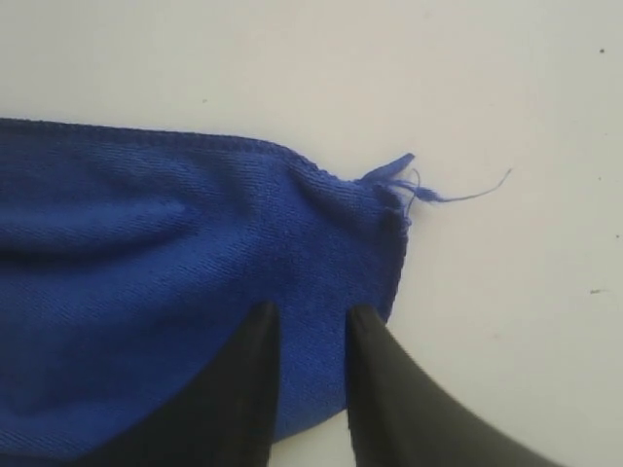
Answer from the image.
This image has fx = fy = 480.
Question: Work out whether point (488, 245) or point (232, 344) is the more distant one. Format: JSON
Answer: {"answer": "point (488, 245)"}

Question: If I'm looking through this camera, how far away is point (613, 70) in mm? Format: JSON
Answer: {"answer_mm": 186}

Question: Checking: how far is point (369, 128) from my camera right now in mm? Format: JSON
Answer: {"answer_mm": 189}

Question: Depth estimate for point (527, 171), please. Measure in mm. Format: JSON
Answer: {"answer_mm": 190}

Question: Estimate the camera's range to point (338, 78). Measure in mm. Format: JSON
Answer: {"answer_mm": 187}

